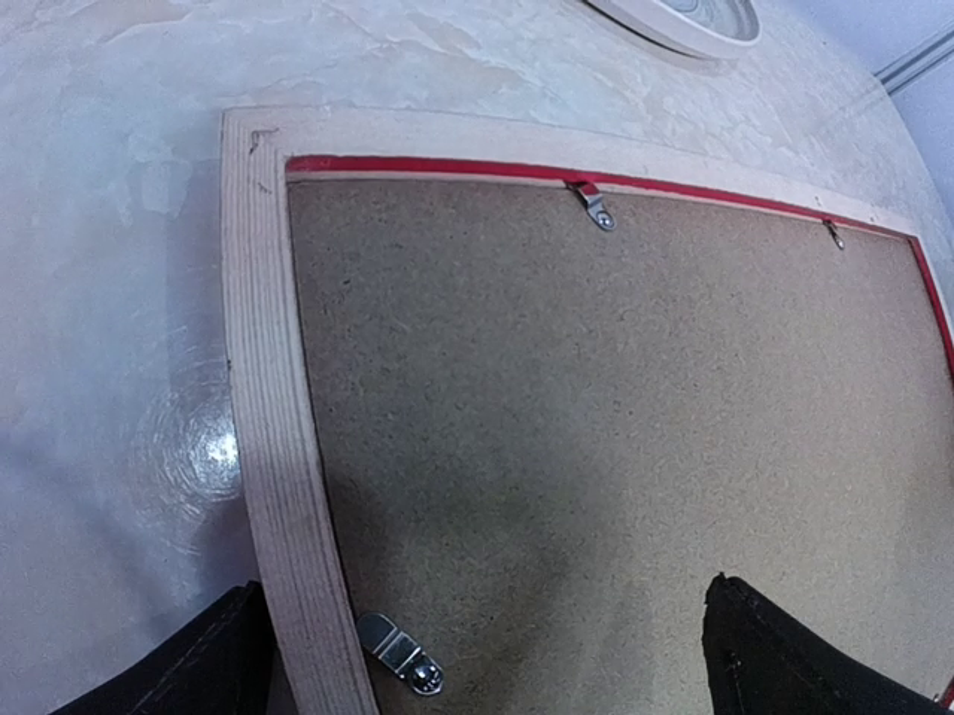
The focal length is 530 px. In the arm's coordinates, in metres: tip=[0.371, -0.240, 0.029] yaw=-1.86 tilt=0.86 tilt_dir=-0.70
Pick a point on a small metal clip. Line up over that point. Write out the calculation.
Small metal clip: pixel (382, 639)
Spot straight below the gripper: (461, 610)
Error right in the image ≈ -0.017 m
Error up in the image ≈ -0.005 m
Image right, in the arm's axes = (cos(yaw), sin(yaw)) = (cos(-1.86), sin(-1.86)) = (-0.285, -0.958)
Image up, in the arm's axes = (-sin(yaw), cos(yaw)) = (0.958, -0.285)
Move = error right × image right + error up × image up = -0.017 × (-0.285, -0.958) + (-0.005) × (0.958, -0.285) = (0.000, 0.018) m
New position = tip + move = (0.371, -0.240) + (0.000, 0.018) = (0.371, -0.222) m
Length of the move = √(0.000² + 0.018²) = 0.018 m
Lined up to begin with (within 0.02 m)? 0.018 < 0.02, so yes
